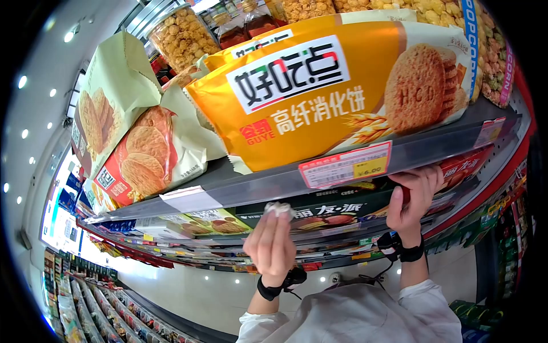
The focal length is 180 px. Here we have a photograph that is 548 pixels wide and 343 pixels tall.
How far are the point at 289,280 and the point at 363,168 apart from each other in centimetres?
28.3

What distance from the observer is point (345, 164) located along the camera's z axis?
0.397ft

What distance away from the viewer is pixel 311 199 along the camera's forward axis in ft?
0.705

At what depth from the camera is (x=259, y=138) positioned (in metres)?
0.111

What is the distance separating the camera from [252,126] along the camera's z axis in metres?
0.104

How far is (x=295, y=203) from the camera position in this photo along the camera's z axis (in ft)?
0.719

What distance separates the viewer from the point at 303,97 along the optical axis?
0.090 m

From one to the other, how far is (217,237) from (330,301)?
1.112ft

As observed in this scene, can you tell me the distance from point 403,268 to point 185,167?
41.3 cm

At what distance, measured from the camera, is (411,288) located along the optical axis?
0.215m

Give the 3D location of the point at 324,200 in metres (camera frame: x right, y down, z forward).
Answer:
(0.065, 0.032, 0.213)

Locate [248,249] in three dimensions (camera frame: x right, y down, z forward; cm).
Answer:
(-3.2, 9.5, 21.1)

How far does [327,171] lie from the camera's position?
0.129m

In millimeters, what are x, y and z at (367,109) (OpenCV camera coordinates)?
(59, -41, 93)

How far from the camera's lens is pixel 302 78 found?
3.23 inches

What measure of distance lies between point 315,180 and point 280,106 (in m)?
0.068
